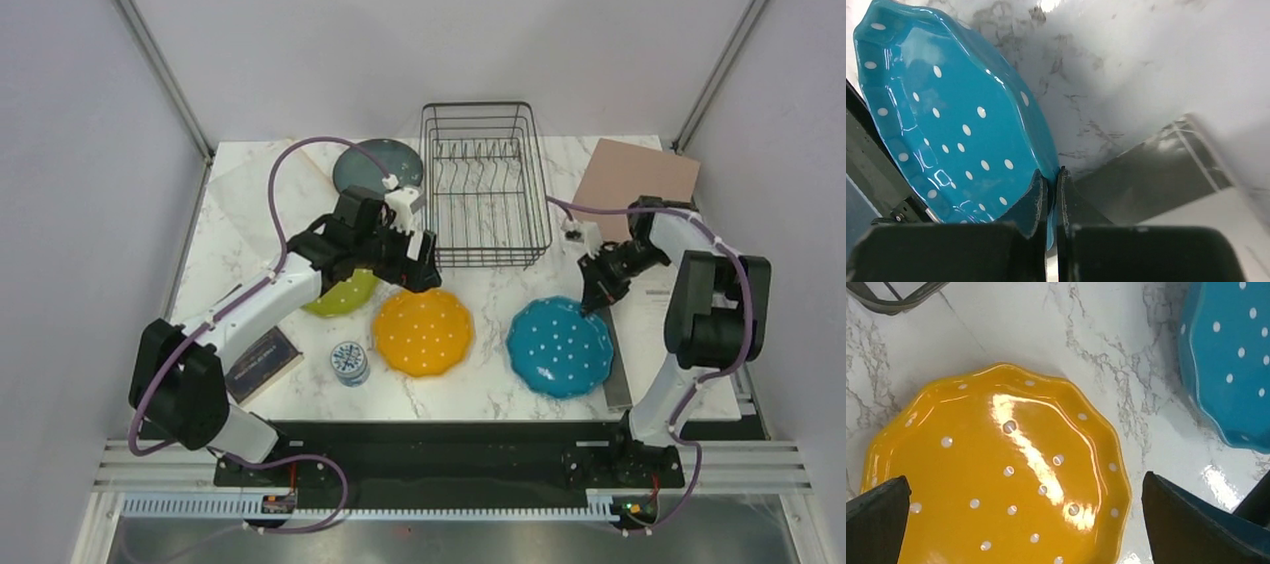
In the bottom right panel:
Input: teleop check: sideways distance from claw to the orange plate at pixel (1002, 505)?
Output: left: 1.7 centimetres
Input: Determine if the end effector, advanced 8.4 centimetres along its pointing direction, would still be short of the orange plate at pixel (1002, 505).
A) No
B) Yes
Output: A) No
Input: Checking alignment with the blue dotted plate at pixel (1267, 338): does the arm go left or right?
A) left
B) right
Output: B) right
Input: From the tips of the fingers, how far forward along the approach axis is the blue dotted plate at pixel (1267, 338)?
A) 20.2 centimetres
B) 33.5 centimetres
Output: A) 20.2 centimetres
